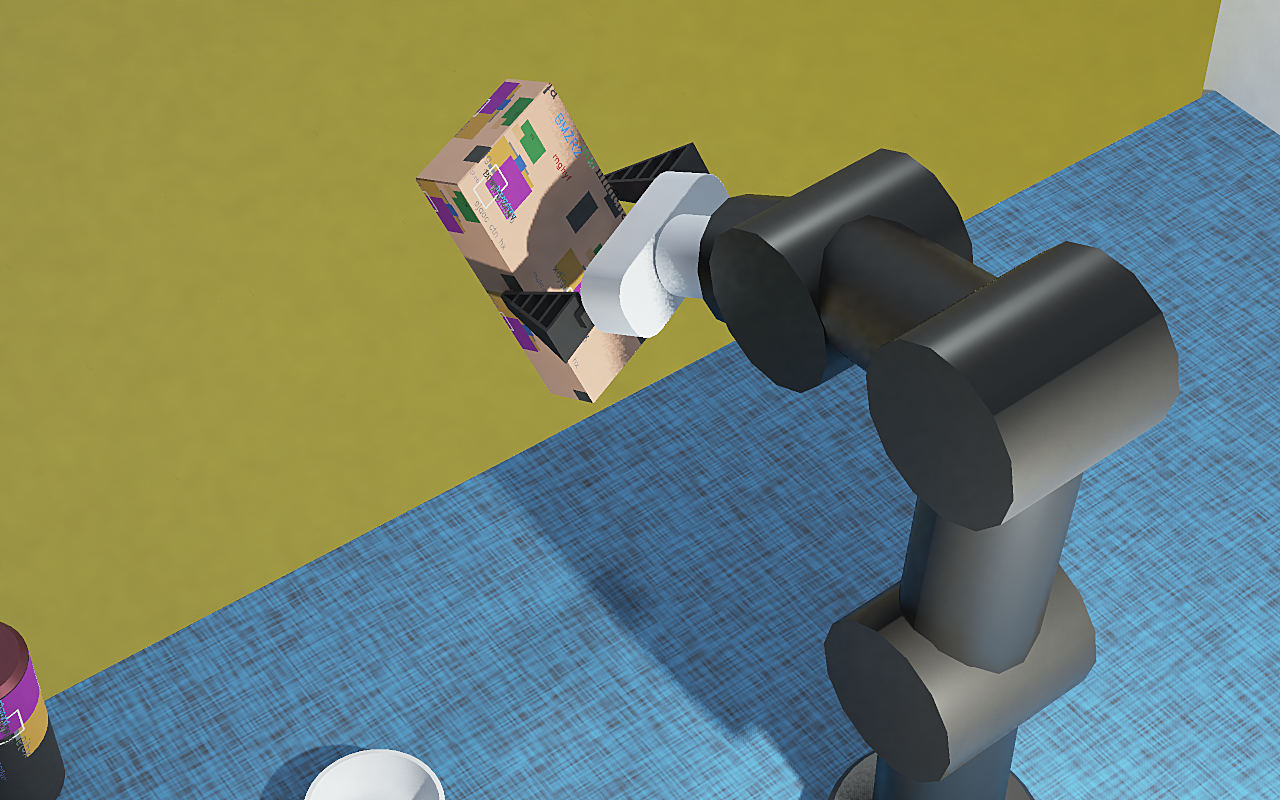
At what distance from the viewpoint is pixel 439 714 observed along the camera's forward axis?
1450 mm

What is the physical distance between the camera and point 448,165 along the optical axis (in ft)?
4.409

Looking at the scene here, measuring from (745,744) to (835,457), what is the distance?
247 mm

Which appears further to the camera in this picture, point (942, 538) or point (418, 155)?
point (418, 155)

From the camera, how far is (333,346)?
2681 mm

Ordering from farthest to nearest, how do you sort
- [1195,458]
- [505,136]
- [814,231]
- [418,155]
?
1. [418,155]
2. [1195,458]
3. [505,136]
4. [814,231]

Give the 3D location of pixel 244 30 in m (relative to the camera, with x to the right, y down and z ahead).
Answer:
(-0.520, -0.486, 3.097)

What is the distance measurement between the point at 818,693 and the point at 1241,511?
0.324 m

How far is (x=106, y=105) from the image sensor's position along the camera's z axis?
298.9cm

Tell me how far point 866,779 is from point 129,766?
1.456ft

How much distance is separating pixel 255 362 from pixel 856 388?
117.7 centimetres

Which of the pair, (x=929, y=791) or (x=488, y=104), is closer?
(x=929, y=791)

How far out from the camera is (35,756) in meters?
1.365

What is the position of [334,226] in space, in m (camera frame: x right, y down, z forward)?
(-0.366, -0.208, 2.825)

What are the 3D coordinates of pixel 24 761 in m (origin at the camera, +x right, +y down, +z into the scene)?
(-0.355, 0.208, 1.358)

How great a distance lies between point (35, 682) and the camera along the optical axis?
134.8cm

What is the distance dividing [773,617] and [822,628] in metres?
0.032

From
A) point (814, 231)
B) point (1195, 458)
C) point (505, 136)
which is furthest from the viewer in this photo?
point (1195, 458)

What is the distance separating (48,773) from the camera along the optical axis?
1.385 meters

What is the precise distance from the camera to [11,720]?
1.330 m

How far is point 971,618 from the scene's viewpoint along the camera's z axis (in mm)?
1152

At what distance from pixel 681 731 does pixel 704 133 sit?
62.83 inches

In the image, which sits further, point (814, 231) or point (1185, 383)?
point (1185, 383)
